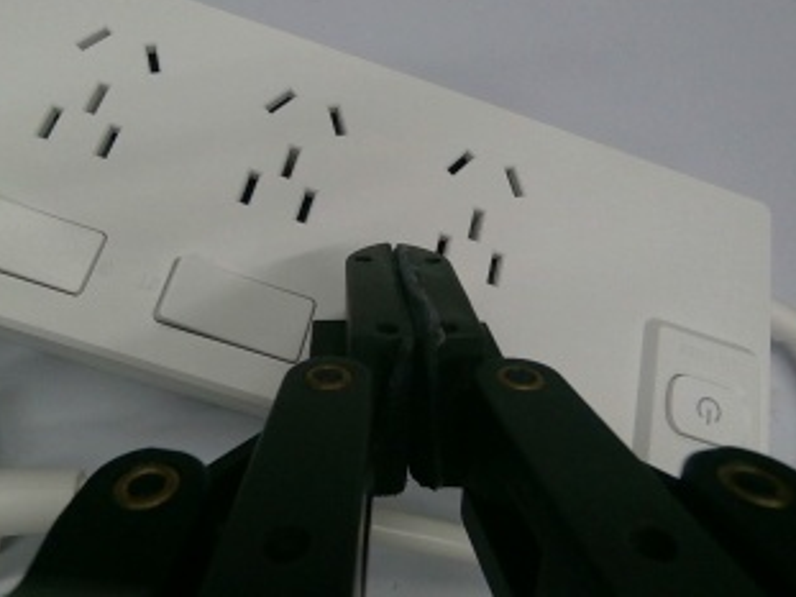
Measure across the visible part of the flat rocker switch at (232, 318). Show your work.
Actual size ≈ 1.3 cm
Opposite edges: (225, 341), (246, 278)
Size in the image = √((246 − 225)² + (341 − 278)²) = 66 px
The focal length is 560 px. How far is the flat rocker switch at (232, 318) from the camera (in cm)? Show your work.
Distance = focal length × actual size / size in the image = 560 × 1.3 / 66 = 11.0 cm
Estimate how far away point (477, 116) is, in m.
0.136
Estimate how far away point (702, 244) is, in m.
0.135
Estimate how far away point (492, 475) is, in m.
0.072
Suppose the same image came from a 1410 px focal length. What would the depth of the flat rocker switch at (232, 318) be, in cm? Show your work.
Distance = focal length × actual size / size in the image = 1410 × 1.3 / 66 = 27.8 cm
